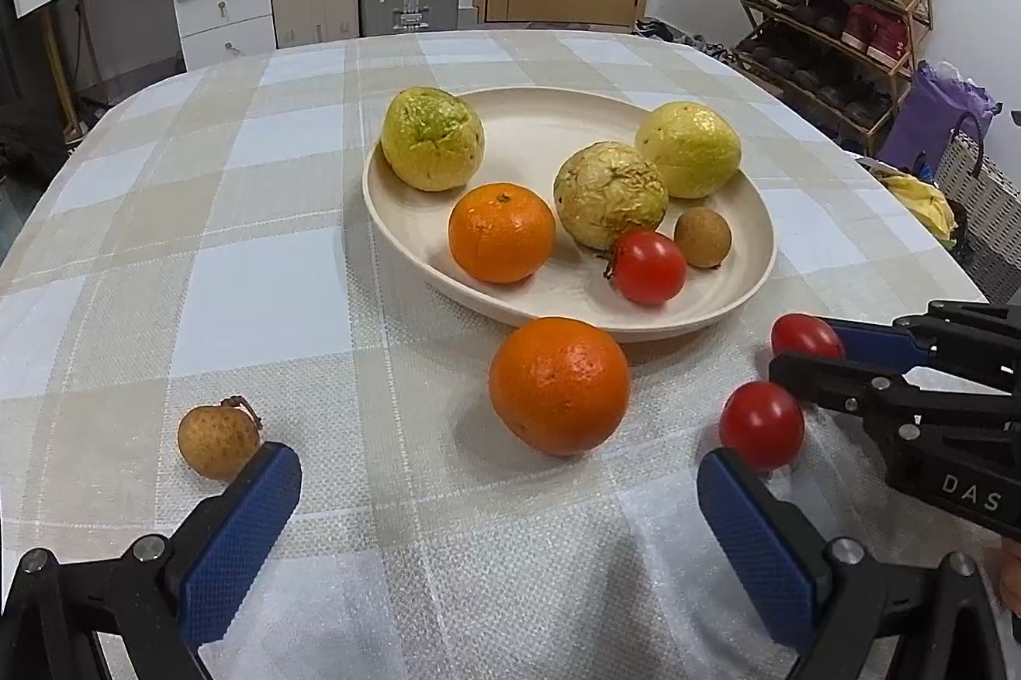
Which side, right or left, should the arm veer to deliberately nudge the tomato at 763,419?
=> right
Which side of centre, left or right, is the only one the tomato at 763,419 is present in?
=> right
Does the tomato at 763,419 fail to be nearer the lens than the yellow-green fruit at 430,132?
=> no
When handing tools across in bottom-to-top image order, which of the yellow-green fruit at 430,132 or the tomato at 763,419 passes over last?
=> the yellow-green fruit
